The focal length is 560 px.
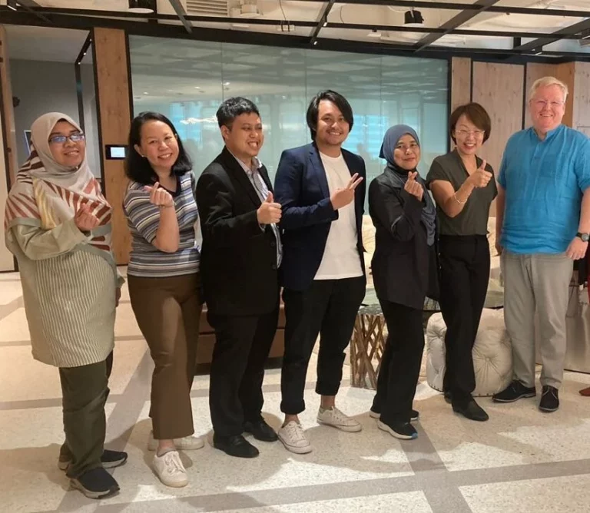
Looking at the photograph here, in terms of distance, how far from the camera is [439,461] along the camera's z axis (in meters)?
2.29

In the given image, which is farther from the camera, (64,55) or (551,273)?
(64,55)

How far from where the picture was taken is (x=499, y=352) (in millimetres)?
2885

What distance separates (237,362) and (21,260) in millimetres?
889

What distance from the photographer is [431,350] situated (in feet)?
10.0

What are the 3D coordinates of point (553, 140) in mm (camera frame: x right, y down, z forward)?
(1220, -546, 2635)

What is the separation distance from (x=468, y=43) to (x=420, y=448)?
7.03m

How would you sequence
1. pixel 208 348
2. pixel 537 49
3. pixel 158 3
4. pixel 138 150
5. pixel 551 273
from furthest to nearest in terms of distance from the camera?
pixel 537 49, pixel 158 3, pixel 208 348, pixel 551 273, pixel 138 150

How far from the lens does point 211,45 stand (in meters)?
7.13

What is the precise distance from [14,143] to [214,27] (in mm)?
2891

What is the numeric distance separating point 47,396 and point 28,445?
0.57m

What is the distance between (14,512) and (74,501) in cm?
20

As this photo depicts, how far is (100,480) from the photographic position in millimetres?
2064

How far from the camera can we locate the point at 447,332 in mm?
2697

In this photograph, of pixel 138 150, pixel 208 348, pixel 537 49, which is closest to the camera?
pixel 138 150

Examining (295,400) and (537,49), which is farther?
(537,49)

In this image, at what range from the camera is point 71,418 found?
202 centimetres

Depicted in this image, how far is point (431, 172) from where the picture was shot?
101 inches

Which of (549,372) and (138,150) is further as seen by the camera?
(549,372)

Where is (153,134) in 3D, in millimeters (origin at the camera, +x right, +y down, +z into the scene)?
(-521, -447, 2051)

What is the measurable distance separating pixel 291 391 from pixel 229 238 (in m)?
0.75

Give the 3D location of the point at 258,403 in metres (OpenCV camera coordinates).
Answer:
(-0.16, 0.66, 2.50)

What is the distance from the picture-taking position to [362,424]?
2652 millimetres
